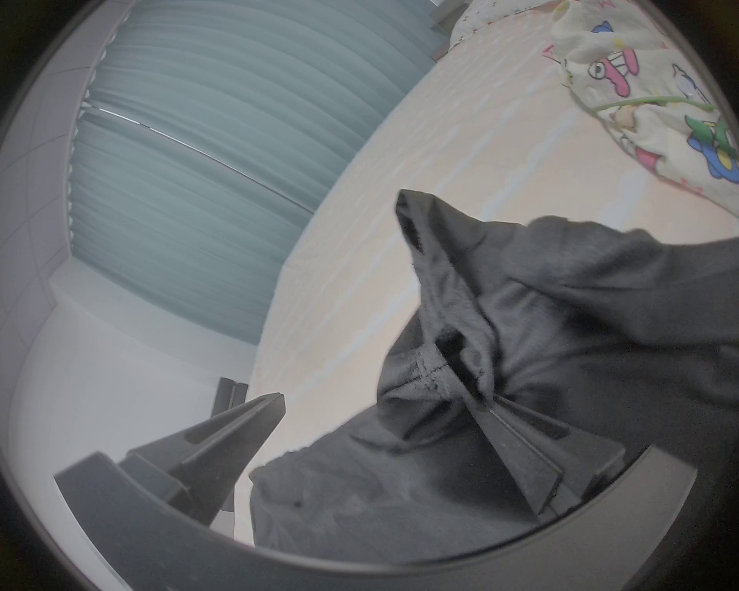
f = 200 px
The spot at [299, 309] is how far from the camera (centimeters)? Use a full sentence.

The camera's distance to the spot at [299, 309] comes out to 41.6 cm.

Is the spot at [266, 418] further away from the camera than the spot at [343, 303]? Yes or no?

No

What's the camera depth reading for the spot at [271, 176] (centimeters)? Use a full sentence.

By my estimate, the spot at [271, 176] is 108.8 cm from the camera.

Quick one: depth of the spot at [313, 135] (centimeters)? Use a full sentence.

The estimated depth of the spot at [313, 135] from the camera is 98.2 cm.

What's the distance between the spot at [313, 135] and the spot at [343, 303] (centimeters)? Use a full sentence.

The actual distance between the spot at [313, 135] and the spot at [343, 303] is close to 126.3 cm.

